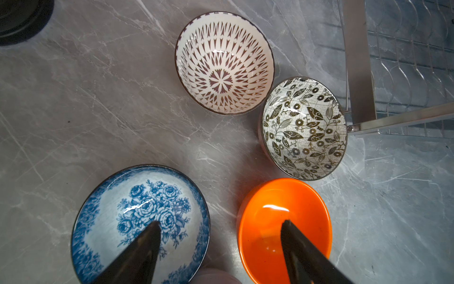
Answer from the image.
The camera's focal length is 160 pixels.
Operator: What translation, sideways and vertical only, points the jaws at the lattice bowl seen at 224,61? No need to be exact.
Robot: 0 cm right / 8 cm up
Operator: L/R offset to the floral bowl seen at 147,193 from the tips? No need to be exact.
Robot: 9 cm left
Operator: how far till the fingertips are even with the orange bowl seen at 282,199
No need to be exact.
Robot: 8 cm
